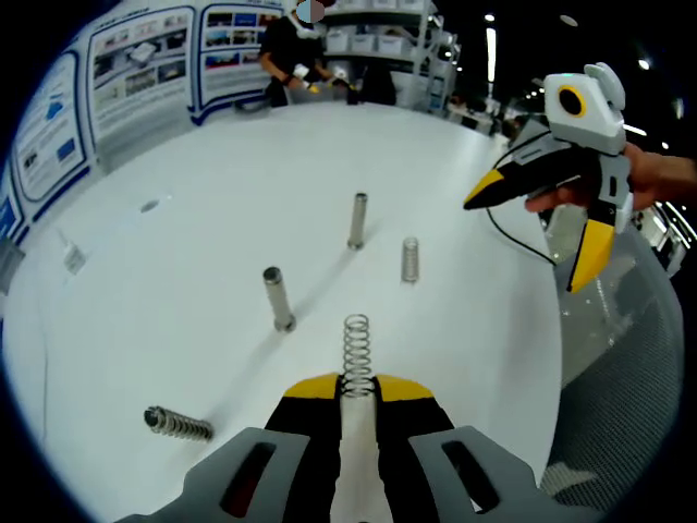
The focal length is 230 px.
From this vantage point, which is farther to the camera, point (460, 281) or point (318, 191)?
point (318, 191)

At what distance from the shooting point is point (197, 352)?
0.140 meters

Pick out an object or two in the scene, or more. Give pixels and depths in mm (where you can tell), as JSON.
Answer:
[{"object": "counter", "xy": [219, 185], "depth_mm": 312}, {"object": "spring", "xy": [356, 343]}]

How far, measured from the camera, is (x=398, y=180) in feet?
1.206

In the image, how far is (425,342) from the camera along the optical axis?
16.9 centimetres

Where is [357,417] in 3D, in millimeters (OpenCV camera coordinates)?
(4, 97, 126)

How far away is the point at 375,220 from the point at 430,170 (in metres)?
0.248

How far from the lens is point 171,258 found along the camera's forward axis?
19.9 centimetres

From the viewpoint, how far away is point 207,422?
106mm

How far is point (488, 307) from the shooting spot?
0.646 ft

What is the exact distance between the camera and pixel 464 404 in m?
0.133

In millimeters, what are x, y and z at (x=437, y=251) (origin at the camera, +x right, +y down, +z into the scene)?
(96, -17, 247)

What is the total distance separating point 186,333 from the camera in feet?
0.485

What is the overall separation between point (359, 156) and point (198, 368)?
445mm

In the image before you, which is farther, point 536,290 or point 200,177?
point 200,177

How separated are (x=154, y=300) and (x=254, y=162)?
1.040 feet

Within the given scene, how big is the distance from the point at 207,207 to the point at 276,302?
226mm

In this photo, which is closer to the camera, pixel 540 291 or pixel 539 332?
pixel 539 332
